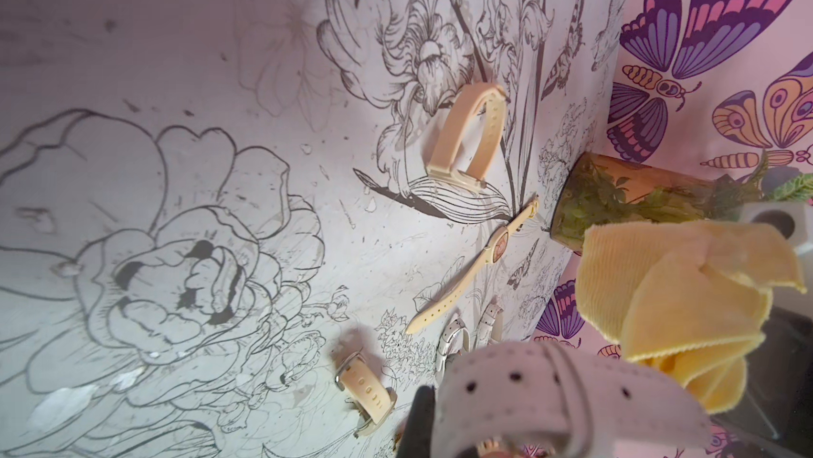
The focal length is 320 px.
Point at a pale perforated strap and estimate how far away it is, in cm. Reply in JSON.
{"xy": [480, 94], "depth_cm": 17.8}
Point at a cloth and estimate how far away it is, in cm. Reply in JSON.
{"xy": [675, 286], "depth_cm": 15.5}
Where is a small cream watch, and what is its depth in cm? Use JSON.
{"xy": [493, 250], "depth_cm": 31.3}
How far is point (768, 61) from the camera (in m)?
0.392
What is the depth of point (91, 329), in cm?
9.2
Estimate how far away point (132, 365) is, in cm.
10.4
